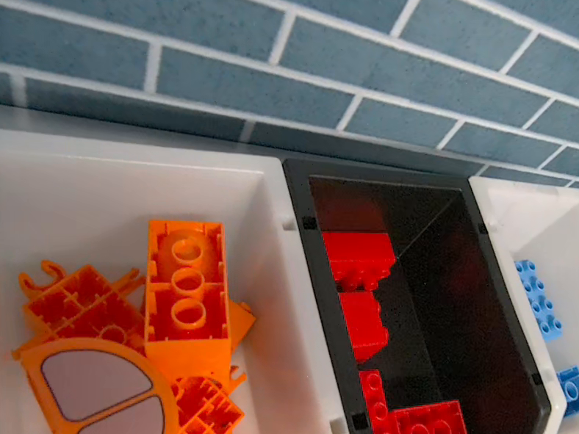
Find the real distance, not the image one, between point (x=174, y=181) and point (x=200, y=305). Approx. 5.3 cm.
Estimate how far from the lens point (x=412, y=156) is. Approx. 41.7 cm.
Tell me how far into the scene point (x=200, y=305) sits, measured from the camera. Approx. 22.1 cm.
